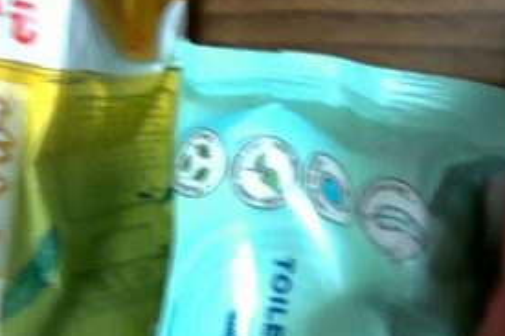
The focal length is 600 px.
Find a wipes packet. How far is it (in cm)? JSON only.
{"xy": [340, 158], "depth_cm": 11.0}
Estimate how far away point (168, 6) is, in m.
0.141
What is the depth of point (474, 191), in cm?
10.8
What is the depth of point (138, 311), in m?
0.142
